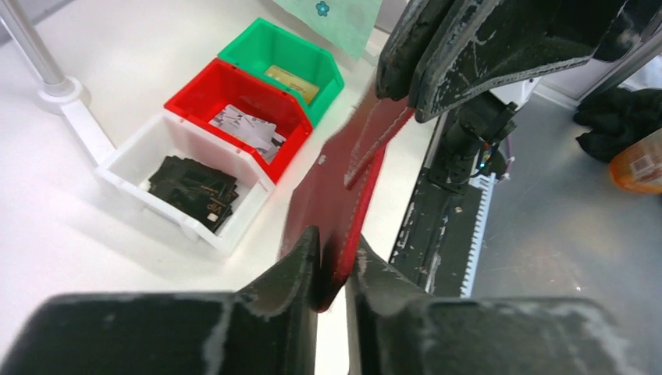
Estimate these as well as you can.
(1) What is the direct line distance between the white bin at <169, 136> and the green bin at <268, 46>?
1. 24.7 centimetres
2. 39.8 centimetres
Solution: 1
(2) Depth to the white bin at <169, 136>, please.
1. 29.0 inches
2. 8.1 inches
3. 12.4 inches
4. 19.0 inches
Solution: 4
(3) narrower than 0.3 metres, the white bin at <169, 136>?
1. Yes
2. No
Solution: 1
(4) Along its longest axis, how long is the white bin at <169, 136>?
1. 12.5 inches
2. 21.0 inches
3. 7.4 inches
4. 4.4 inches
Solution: 3
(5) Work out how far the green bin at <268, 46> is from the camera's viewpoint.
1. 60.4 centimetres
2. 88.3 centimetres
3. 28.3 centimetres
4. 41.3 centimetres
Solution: 1
